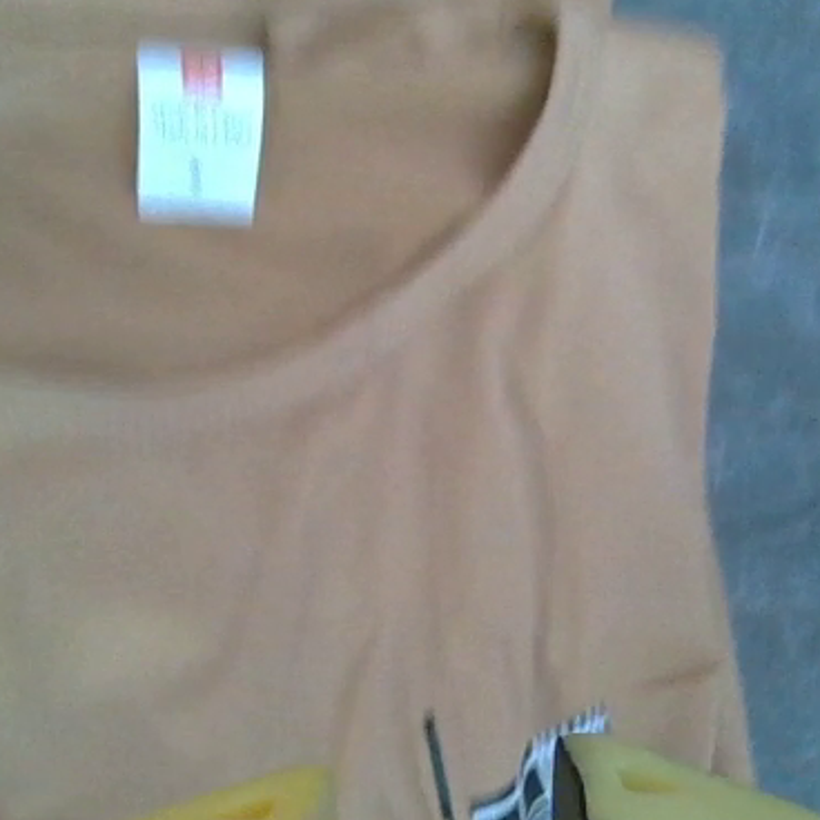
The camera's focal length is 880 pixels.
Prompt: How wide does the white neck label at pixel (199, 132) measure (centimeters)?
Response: 2.7

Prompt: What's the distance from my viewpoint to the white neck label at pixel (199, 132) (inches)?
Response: 7.6

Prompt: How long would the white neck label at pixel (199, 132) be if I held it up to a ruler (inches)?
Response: 1.6

